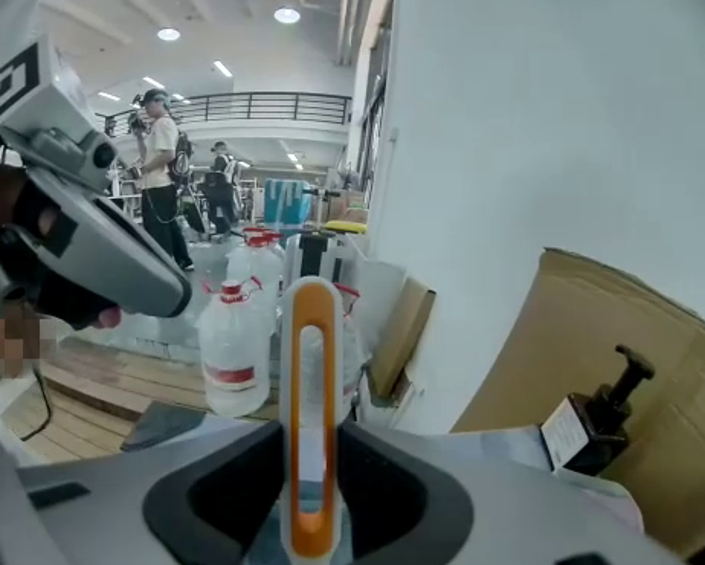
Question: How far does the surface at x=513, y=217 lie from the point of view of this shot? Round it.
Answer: 46 centimeters

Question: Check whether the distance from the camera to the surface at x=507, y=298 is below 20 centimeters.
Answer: no

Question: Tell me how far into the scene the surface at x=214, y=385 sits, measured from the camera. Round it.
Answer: 67 centimeters

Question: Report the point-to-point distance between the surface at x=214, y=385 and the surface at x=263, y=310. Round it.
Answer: 32 centimeters

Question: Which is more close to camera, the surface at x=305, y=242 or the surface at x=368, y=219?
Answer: the surface at x=305, y=242

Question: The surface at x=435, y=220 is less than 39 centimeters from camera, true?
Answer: no

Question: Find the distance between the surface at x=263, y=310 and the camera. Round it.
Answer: 77 centimeters

